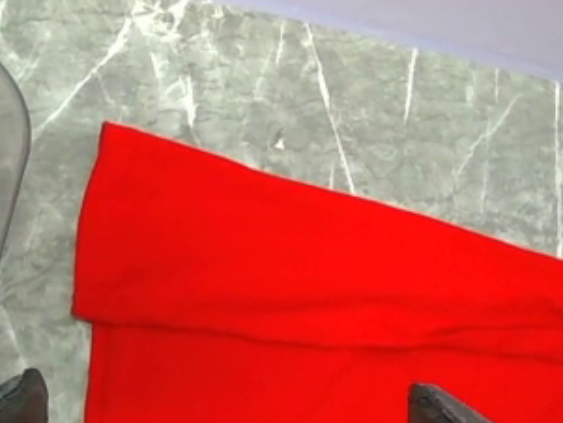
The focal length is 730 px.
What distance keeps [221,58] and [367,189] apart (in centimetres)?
12.3

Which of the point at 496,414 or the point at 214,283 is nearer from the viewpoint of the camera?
the point at 214,283

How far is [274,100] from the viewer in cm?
47.1

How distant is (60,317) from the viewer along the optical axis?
0.35 metres

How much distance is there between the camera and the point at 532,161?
575 millimetres

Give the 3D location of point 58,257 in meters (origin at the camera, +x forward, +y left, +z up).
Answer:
(0.365, 0.112, -0.023)

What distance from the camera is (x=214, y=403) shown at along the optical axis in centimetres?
37.3

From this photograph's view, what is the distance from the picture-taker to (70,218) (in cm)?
37.6

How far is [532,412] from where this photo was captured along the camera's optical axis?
1.570 feet

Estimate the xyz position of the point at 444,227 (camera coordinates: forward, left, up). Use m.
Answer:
(0.496, -0.108, -0.012)

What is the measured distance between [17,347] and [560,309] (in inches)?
14.27

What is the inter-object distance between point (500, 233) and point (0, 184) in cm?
35.3

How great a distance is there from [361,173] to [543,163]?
0.589 feet

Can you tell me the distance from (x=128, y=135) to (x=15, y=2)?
3.76 inches

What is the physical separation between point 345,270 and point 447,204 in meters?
0.11

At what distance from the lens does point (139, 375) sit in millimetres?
360

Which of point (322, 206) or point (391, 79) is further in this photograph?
point (391, 79)

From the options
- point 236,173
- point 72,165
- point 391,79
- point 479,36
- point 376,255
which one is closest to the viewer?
point 72,165

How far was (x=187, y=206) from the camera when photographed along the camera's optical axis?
1.326 feet

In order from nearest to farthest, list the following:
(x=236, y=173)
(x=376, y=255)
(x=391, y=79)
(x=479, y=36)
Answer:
(x=236, y=173) → (x=376, y=255) → (x=391, y=79) → (x=479, y=36)

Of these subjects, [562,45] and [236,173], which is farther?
[562,45]

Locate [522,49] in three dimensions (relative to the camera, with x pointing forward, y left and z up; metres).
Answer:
(0.590, -0.185, 0.123)

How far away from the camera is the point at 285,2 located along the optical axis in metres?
0.50
